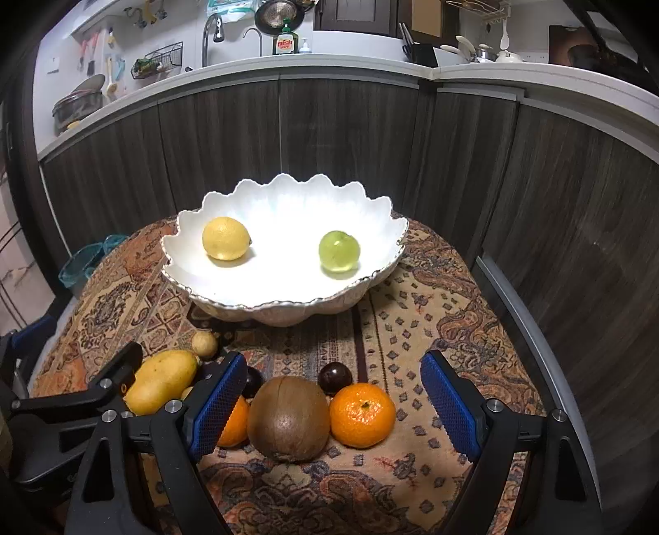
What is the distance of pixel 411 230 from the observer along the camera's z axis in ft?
1.32

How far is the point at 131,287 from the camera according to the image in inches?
10.66

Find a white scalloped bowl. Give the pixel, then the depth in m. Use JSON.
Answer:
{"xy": [284, 305], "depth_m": 0.175}

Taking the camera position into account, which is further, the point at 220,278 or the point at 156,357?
the point at 220,278

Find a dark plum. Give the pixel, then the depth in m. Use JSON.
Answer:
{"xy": [337, 377], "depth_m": 0.187}

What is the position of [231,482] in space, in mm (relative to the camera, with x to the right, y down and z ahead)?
(-73, 143, 130)

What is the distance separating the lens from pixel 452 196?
563 mm

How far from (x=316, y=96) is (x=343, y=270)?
58.4cm

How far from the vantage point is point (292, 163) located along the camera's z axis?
0.71 m

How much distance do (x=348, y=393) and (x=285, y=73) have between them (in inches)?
29.90

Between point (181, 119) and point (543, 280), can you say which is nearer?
point (543, 280)

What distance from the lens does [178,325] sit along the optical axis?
237 mm

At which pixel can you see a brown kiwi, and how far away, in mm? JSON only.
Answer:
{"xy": [288, 419], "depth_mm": 134}

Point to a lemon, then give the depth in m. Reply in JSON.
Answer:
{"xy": [225, 238], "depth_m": 0.280}

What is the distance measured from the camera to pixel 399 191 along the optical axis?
78.7 centimetres

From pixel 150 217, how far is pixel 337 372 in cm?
96.5

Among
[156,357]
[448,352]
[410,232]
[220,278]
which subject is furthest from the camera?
[410,232]

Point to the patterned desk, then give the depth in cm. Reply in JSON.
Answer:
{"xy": [433, 296], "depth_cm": 28.1}

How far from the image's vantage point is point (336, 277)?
0.30m

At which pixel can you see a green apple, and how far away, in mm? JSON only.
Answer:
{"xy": [339, 251], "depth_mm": 275}

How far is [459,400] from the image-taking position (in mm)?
72

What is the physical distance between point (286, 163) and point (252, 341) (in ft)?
2.10

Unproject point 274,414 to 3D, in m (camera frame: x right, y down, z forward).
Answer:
(-0.035, 0.079, 0.137)
